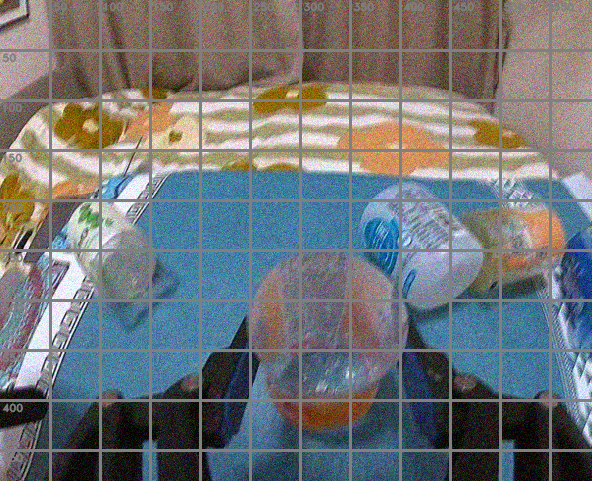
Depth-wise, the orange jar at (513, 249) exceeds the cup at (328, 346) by 7.3 cm.
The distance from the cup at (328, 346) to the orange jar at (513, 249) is 15.3 cm.
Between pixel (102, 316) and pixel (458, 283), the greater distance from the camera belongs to pixel (102, 316).
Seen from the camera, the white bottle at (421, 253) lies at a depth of 16.1 cm.
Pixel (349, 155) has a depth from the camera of 69.4 cm.
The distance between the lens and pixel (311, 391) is 8.2 cm.
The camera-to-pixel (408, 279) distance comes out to 16.7 cm.
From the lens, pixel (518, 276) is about 16.7 cm away.
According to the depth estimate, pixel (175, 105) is 103.7 cm from the camera.
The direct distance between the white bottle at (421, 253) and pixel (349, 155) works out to 57.6 cm.
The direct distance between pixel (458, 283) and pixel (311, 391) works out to 13.4 cm.
